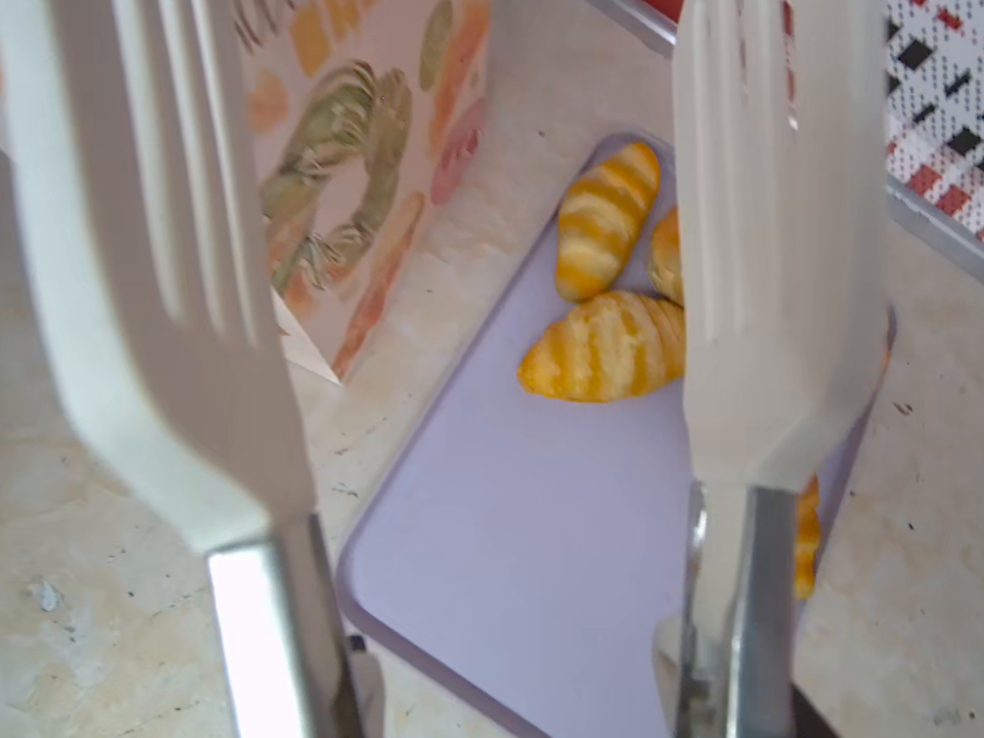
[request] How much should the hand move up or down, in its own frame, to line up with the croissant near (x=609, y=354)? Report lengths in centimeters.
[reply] 7.7 centimeters down
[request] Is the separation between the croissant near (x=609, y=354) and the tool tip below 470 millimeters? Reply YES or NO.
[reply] YES
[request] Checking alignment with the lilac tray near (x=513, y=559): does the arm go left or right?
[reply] left
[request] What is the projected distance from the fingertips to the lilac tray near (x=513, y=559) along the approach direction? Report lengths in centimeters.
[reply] 19.7 centimeters
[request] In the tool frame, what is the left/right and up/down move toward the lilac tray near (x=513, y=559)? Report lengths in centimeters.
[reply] 1.2 centimeters left / 18.1 centimeters down
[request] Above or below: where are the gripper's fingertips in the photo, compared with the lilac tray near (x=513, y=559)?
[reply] below
